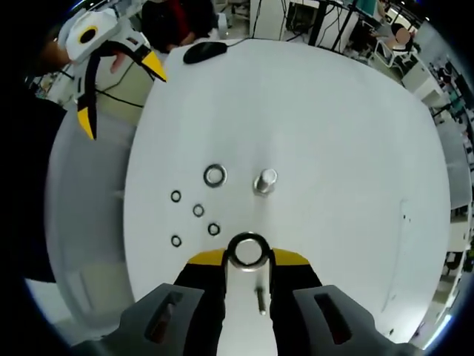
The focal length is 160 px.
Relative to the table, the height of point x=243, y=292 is 0 mm.
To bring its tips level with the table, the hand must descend 88 mm.
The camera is 223 mm above the table.
